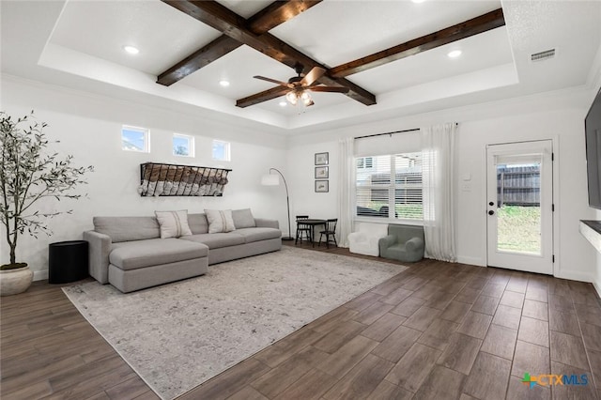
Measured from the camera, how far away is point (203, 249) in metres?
4.13

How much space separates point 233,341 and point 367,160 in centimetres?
490

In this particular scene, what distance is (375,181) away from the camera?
241 inches

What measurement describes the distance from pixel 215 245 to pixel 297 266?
4.71ft

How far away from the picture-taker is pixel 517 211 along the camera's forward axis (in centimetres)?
441

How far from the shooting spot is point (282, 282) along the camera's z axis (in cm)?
385

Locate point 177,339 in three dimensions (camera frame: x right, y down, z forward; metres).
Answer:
(-1.04, 1.17, 2.35)

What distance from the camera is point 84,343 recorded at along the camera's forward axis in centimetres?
228

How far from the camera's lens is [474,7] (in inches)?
108

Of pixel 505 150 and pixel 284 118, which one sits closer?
pixel 505 150

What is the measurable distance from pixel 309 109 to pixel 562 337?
5.43 meters

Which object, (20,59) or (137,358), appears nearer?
(137,358)

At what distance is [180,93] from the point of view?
4773mm

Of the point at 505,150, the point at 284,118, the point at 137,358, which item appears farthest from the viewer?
the point at 284,118

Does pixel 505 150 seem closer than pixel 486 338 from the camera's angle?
No

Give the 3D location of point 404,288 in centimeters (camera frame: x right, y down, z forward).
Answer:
(134, 114, 359)

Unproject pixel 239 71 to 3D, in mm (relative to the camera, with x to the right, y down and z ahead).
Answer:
(-925, -1959, 4254)

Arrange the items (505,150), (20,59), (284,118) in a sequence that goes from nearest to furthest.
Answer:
1. (20,59)
2. (505,150)
3. (284,118)

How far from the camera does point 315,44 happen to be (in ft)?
11.5

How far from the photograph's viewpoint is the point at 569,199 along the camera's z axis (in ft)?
13.1

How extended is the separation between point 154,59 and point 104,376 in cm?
380

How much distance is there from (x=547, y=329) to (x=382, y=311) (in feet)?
4.76

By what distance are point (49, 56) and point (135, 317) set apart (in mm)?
3360
